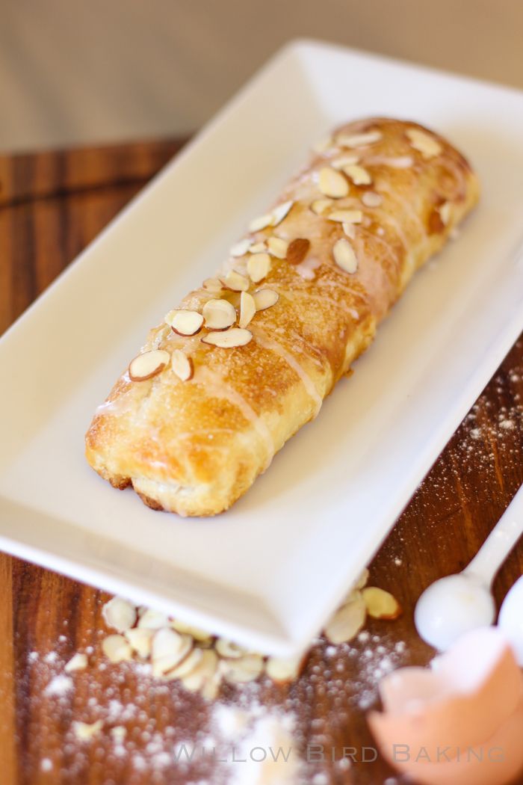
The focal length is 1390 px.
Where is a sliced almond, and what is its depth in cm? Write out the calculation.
Position in the image: (228, 338)
Endpoints: (202, 341), (252, 336)
Size in pixels = √((252 − 202)² + (341 − 336)²) = 50 px
Actual size ≈ 1.8 cm
Distance = focal length × actual size ÷ size in pixels = 1390 × 1.8 ÷ 50 = 50.0 cm
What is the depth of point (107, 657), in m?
0.46
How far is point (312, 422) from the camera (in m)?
0.52
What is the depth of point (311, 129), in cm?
66.1
